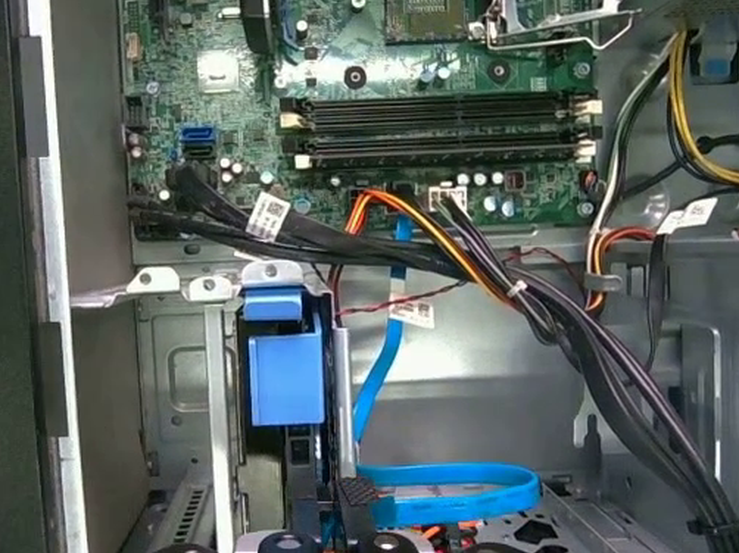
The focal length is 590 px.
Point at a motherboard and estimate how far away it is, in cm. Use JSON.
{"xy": [317, 61], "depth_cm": 30.5}
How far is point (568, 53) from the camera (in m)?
0.303
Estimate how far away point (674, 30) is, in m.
0.291
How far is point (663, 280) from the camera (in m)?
0.244
